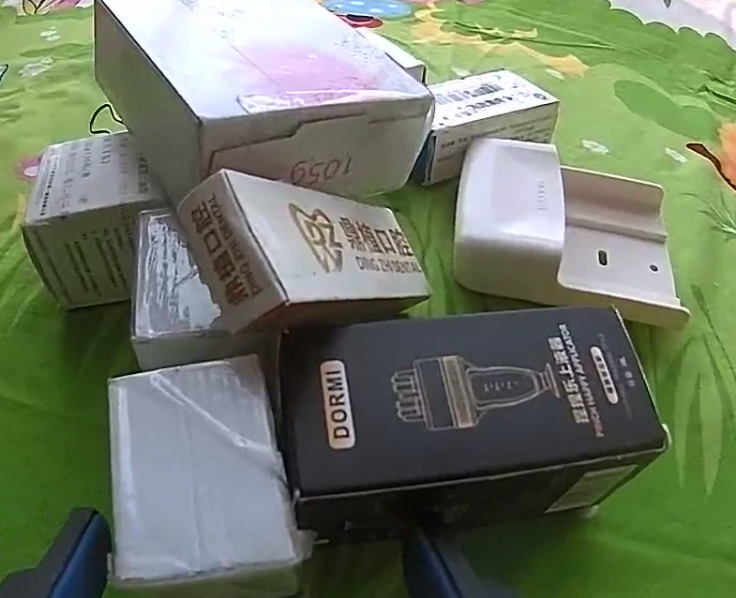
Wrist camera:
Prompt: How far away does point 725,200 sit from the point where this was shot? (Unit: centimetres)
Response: 24.4 centimetres

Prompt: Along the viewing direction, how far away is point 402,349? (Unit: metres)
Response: 0.121 metres

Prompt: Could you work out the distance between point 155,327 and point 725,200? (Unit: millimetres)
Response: 264 millimetres

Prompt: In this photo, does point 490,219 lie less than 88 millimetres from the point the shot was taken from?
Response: no

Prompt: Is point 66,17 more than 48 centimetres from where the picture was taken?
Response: no

